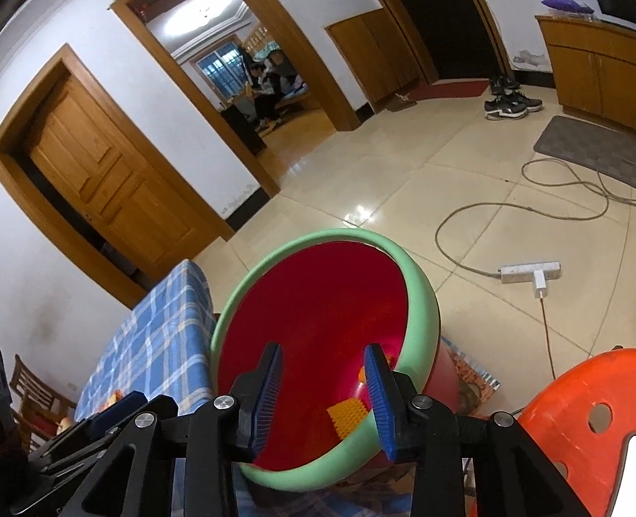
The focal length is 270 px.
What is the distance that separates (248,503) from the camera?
0.123 meters

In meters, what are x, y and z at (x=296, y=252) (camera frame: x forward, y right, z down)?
(0.305, -0.024, -0.006)

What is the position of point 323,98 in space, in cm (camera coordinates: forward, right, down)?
(207.1, 3.4, -137.8)

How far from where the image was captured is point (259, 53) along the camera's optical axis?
351.8 centimetres

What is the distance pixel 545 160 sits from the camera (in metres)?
0.805

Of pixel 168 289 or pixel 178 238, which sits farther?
pixel 178 238

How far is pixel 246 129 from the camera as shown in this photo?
10.949ft

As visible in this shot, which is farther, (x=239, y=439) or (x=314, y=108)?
(x=314, y=108)

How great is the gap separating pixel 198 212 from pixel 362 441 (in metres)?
2.062

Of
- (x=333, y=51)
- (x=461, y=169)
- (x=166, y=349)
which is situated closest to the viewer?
(x=166, y=349)

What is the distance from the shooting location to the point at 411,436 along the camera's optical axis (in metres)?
0.063

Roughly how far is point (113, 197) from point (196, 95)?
99.0 centimetres

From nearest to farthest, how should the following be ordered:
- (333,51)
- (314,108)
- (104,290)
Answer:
1. (104,290)
2. (333,51)
3. (314,108)

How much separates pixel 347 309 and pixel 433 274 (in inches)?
22.11

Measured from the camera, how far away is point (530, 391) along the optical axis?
42.8 cm

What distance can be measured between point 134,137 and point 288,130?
2.309 metres

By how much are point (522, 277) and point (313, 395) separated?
0.627 m

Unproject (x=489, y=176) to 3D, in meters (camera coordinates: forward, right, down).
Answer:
(0.940, 0.701, -0.352)

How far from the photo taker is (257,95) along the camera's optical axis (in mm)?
3793

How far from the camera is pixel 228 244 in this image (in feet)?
6.122

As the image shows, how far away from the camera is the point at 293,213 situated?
1.610m

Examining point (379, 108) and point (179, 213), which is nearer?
point (179, 213)

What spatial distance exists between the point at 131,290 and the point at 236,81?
435.7 cm
